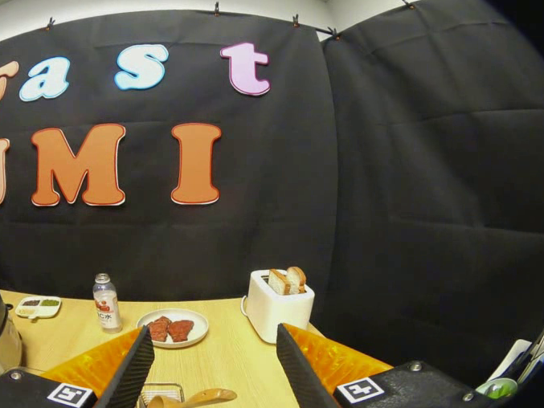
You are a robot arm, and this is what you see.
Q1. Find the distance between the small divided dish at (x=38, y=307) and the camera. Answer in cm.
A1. Approximately 49.2 centimeters.

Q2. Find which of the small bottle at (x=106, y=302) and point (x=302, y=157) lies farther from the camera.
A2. Point (x=302, y=157).

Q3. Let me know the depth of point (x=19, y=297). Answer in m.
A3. Approximately 0.526 meters.

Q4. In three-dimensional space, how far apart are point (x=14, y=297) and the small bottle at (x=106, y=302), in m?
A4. Approximately 0.533 meters.

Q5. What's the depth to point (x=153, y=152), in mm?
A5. Approximately 739 millimeters.

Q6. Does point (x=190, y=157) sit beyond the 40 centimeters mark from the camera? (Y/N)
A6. Y.

